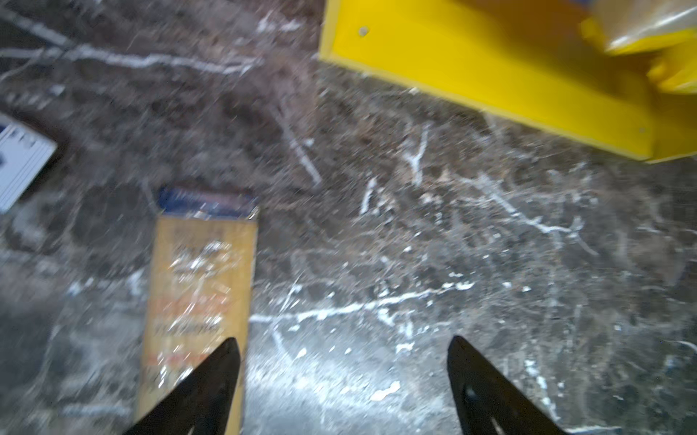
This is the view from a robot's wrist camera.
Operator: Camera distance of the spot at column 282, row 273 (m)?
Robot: 0.236
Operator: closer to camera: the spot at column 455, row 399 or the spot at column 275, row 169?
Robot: spot at column 455, row 399
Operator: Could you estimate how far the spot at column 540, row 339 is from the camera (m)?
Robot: 0.289
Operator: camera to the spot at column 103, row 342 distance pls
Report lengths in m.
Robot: 0.199
